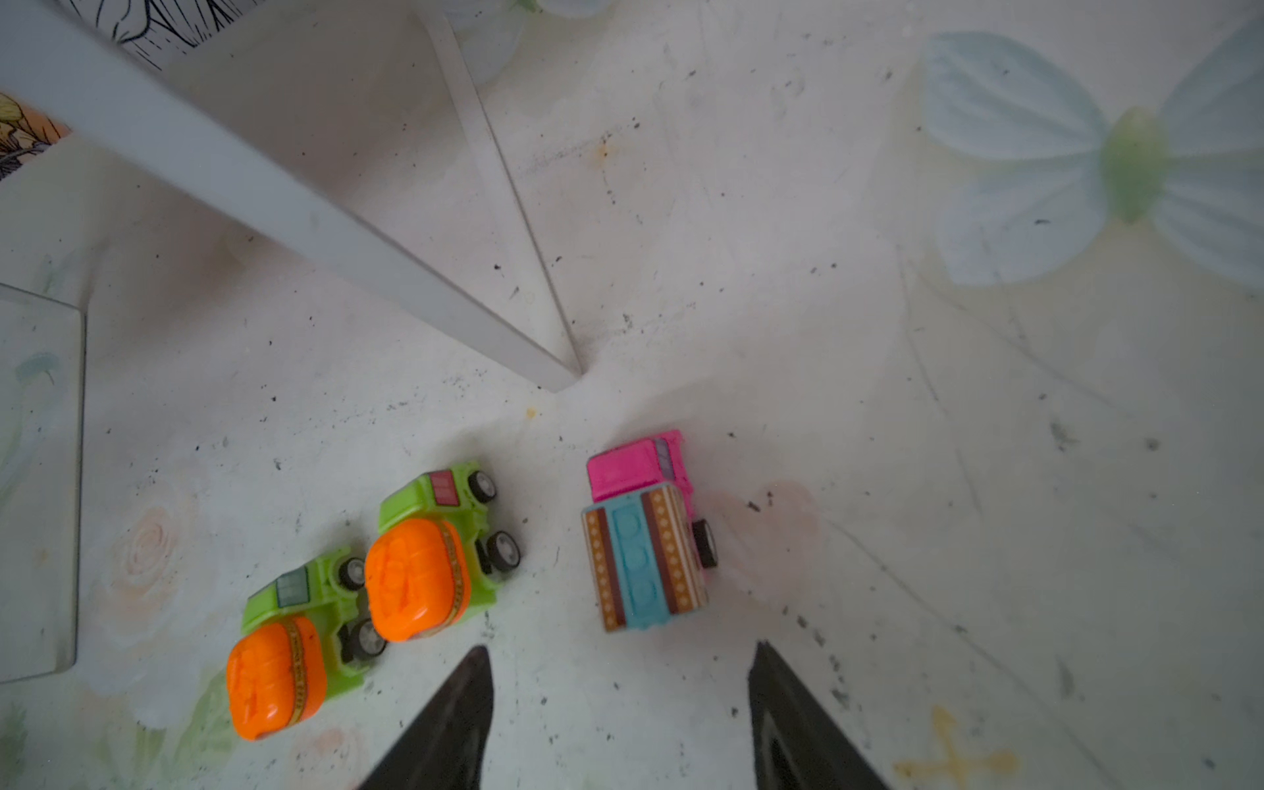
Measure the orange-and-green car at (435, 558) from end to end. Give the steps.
Actual size ≈ 4.1 cm
Opposite edges: (407, 484), (459, 619)
Size in pixels = √((459 - 407)² + (619 - 484)²) = 145 px
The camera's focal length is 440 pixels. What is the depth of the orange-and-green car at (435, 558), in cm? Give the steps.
Depth = focal length · actual size / size in pixels = 440 · 4.1 / 145 = 12.4 cm
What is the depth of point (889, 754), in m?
0.11
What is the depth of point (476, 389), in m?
0.17
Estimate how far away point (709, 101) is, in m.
0.17
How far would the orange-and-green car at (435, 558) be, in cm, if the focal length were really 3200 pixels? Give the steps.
Depth = focal length · actual size / size in pixels = 3200 · 4.1 / 145 = 90.5 cm
